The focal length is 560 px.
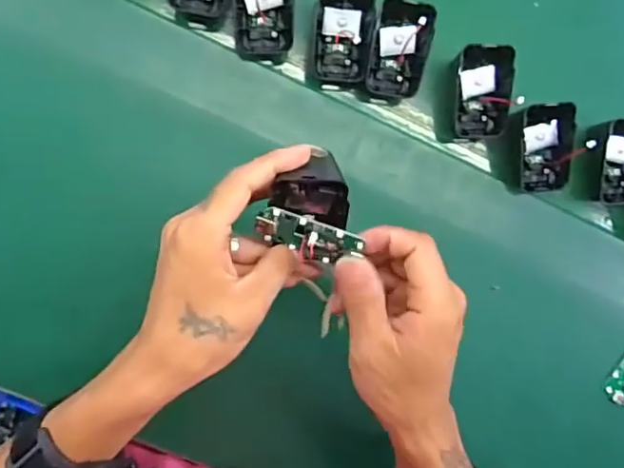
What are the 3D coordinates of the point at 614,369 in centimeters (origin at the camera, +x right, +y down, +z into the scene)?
(25.5, 11.5, 48.1)

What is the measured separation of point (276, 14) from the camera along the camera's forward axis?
0.430 m

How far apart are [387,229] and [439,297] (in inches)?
1.84

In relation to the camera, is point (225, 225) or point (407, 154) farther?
point (407, 154)

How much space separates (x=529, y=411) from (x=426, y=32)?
343mm

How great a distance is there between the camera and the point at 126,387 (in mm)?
308

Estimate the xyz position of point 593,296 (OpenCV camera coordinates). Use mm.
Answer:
(236, 52, 477)

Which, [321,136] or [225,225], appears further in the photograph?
[321,136]

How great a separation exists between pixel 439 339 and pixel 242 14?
27.6 centimetres

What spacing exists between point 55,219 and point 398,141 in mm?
301

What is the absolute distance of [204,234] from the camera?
29.3 centimetres

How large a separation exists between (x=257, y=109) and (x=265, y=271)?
0.155 meters

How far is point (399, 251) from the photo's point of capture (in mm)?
316

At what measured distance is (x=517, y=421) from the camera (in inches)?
20.56

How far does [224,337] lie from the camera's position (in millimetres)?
303

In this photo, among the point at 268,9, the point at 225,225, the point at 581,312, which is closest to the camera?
the point at 225,225

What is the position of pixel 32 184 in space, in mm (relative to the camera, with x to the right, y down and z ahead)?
(-242, -43, 486)

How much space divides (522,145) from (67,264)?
397 mm

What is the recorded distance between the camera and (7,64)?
460mm

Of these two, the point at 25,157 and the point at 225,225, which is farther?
the point at 25,157

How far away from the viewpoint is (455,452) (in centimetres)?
35.5

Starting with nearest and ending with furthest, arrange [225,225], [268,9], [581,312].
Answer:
[225,225] < [268,9] < [581,312]

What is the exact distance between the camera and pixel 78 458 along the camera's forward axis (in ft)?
1.042
